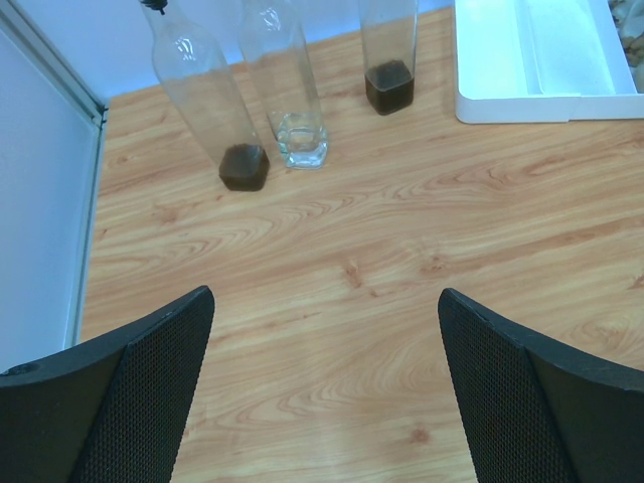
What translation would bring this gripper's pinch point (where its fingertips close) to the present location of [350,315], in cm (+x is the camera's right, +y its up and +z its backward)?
(2.4, -5.4, -26.2)

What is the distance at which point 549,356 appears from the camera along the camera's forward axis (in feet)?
0.271

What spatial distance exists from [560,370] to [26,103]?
68.6cm

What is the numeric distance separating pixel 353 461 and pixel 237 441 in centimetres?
11.1

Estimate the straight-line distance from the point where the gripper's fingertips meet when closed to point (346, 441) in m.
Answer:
0.262

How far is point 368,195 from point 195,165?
0.250 meters

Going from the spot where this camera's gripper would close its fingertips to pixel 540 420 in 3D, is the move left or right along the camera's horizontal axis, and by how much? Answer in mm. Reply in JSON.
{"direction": "right", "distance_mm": 44}

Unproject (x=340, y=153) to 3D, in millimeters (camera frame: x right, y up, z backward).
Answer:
(16, 120, -517)

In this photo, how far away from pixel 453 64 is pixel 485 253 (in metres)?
0.303

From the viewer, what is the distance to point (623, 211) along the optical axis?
41.7cm

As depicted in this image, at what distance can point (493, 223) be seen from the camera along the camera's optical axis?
1.426 feet

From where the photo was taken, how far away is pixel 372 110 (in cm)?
54.4

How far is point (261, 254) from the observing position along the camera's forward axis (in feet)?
1.523

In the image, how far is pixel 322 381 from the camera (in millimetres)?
384

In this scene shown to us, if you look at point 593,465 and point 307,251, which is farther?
point 307,251

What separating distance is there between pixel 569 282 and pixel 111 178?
1.959 ft

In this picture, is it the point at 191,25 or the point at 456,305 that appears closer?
the point at 456,305

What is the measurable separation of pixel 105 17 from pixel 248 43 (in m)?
0.360

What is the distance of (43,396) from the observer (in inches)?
2.38

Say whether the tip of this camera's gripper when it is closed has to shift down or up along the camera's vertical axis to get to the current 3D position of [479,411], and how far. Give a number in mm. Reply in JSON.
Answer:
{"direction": "down", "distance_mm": 27}

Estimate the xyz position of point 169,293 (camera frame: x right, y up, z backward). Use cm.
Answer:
(-18.6, -5.7, -45.8)

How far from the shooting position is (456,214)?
44.8 centimetres

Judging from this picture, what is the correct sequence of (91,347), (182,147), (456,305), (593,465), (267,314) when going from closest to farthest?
(593,465), (91,347), (456,305), (267,314), (182,147)

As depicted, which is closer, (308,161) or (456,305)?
(456,305)

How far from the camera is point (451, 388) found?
36.3cm

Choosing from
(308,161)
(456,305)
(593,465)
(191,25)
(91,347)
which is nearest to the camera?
(593,465)

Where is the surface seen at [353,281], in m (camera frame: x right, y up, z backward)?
(0.027, -0.040, -0.429)
